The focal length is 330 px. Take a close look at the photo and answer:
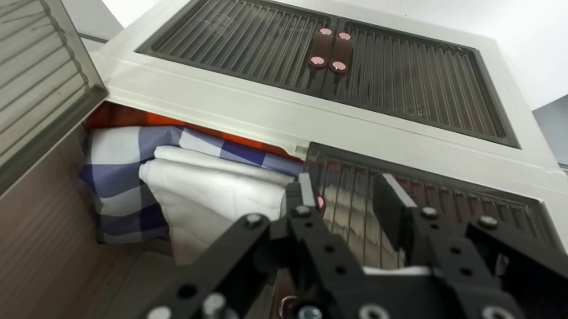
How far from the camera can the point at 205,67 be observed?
34.3cm

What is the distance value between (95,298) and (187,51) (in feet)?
1.039

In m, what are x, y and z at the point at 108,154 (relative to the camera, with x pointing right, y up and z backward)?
(-0.173, 0.005, -0.321)

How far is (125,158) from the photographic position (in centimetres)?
32.2

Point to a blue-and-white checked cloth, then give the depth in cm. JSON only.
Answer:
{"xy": [117, 195], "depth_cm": 33.5}

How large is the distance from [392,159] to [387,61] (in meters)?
0.174

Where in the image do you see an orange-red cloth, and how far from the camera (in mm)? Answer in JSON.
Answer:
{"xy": [133, 117], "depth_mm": 333}

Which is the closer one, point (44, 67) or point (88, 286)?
point (44, 67)

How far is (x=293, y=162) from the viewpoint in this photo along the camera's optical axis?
0.307 meters

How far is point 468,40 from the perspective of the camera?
1.546ft

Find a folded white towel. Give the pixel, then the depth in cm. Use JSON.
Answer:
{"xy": [213, 186], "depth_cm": 30.6}

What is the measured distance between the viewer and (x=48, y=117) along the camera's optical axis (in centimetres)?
25.4

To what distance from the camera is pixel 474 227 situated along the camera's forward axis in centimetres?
12.3

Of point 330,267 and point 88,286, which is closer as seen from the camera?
point 330,267

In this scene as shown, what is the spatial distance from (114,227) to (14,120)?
0.579 ft

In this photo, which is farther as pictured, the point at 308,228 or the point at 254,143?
the point at 254,143

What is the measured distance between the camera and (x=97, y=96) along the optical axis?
0.958 feet

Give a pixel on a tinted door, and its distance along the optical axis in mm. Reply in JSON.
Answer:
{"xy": [355, 221], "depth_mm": 241}

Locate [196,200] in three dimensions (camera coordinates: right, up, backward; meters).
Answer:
(-0.088, -0.041, -0.325)

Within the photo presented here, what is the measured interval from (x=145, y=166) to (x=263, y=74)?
15.5 cm

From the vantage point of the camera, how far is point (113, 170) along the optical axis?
321mm
